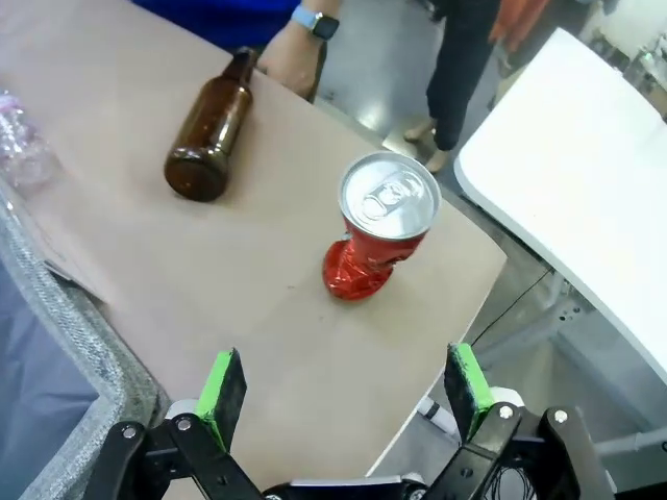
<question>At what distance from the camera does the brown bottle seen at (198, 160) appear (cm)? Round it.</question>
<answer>That's 26 cm.</answer>
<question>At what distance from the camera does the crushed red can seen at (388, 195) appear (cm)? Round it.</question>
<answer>That's 19 cm.</answer>
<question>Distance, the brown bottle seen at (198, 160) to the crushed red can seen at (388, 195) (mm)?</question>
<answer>It's about 154 mm.</answer>
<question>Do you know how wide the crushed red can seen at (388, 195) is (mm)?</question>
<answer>Around 40 mm across.</answer>
